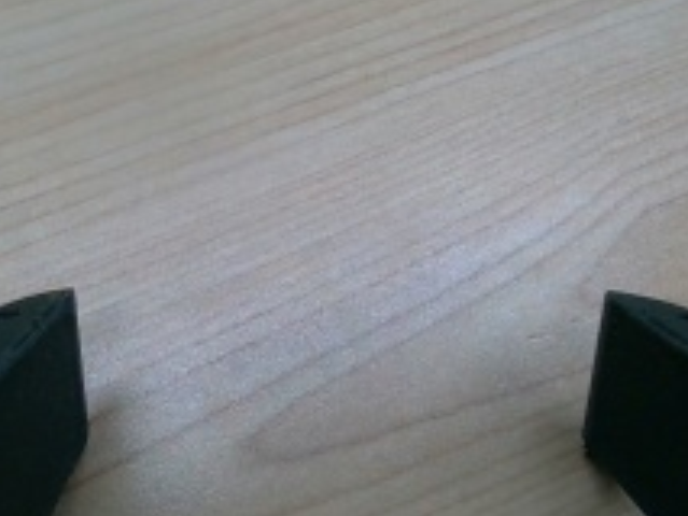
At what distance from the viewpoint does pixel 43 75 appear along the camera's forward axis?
0.448 feet

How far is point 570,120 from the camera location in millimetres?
143

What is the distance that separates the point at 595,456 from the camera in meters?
0.11

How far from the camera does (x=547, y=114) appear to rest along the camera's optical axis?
0.469 ft

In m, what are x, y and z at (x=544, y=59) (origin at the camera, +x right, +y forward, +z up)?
(0.040, 0.151, 0.040)

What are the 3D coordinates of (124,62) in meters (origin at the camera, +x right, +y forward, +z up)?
(-0.045, 0.140, 0.040)

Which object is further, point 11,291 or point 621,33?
point 621,33

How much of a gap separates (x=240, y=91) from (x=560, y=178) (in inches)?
2.47

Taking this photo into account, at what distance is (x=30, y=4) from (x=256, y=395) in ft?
0.33

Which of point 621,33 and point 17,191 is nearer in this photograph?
point 17,191

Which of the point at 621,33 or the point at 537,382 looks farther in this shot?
the point at 621,33

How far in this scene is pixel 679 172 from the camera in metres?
0.14

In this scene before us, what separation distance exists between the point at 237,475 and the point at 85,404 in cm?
2.4

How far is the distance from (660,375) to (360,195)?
0.204 feet

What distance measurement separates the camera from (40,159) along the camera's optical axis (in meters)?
0.13

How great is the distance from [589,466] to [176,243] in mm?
75

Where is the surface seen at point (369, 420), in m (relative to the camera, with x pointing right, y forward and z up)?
(0.004, 0.107, -0.025)

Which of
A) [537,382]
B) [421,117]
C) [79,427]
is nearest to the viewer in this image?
[79,427]

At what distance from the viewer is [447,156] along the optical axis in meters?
0.14

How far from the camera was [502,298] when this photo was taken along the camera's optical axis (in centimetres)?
12.0

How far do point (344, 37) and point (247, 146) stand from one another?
35mm

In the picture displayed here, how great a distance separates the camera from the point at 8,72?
136 millimetres

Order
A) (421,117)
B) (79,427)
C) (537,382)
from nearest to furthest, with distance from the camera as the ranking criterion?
(79,427) → (537,382) → (421,117)
